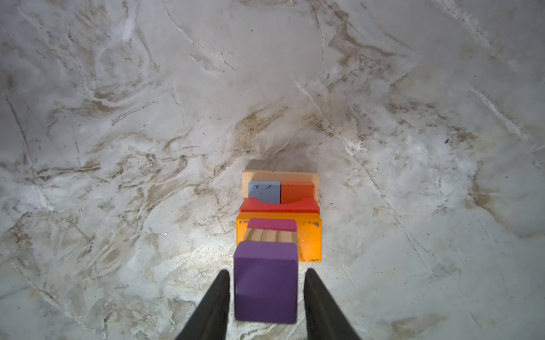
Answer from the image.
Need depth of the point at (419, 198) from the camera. approx. 19.7 centimeters
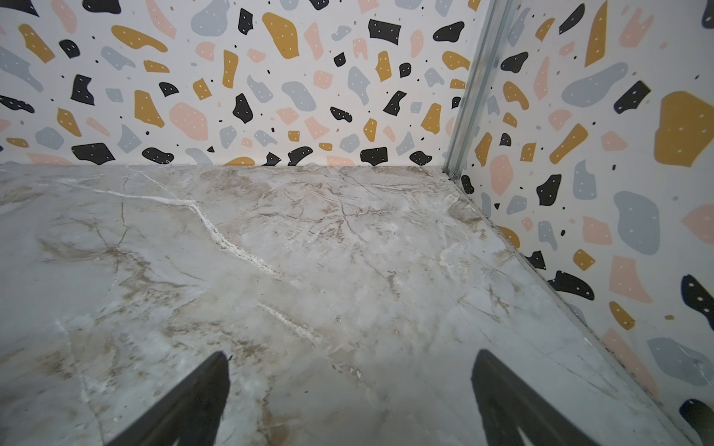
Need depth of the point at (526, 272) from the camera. approx. 28.9 centimeters
